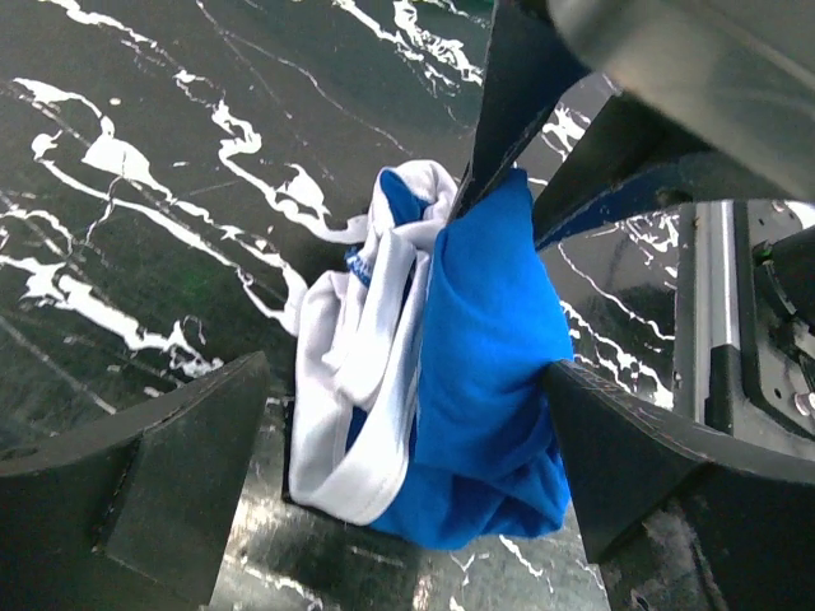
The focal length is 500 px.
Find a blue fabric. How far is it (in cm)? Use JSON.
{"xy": [485, 471], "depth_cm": 13.6}
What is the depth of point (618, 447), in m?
0.098
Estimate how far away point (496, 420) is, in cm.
13.7
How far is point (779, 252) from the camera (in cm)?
31.0
